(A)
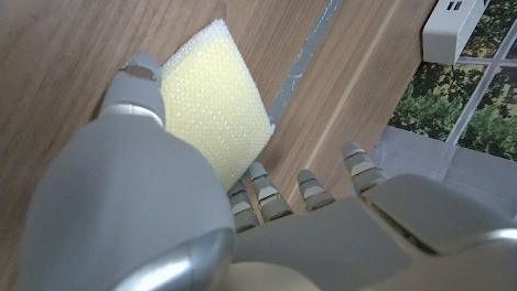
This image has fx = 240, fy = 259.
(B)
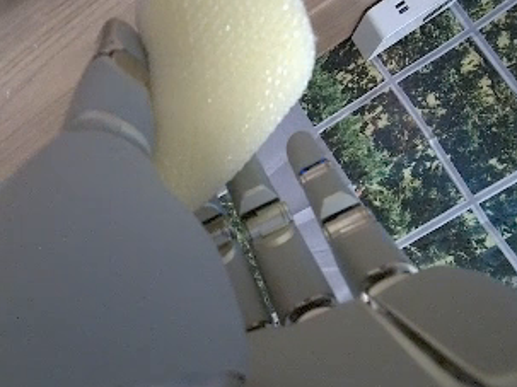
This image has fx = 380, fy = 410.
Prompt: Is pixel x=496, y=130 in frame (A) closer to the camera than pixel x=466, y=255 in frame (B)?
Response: Yes

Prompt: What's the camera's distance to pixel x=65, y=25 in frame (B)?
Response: 23.1 cm

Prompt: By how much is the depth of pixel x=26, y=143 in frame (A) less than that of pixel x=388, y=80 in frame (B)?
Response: 54.8 cm

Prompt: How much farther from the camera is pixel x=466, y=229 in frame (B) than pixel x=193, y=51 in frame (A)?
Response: 48.2 cm

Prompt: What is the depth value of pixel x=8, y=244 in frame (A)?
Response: 11.5 cm

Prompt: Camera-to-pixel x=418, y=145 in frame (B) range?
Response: 63.4 cm

